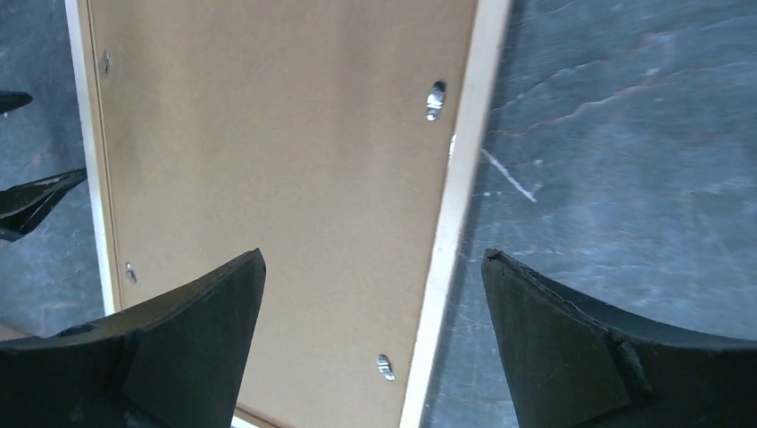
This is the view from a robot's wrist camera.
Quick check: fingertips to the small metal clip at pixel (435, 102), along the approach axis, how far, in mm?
Approximately 123 mm.
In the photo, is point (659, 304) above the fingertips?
No.
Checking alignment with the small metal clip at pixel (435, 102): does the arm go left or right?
Confirmed: right.
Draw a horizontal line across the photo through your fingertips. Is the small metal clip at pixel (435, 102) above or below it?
The small metal clip at pixel (435, 102) appears above the fingertips in the photo.
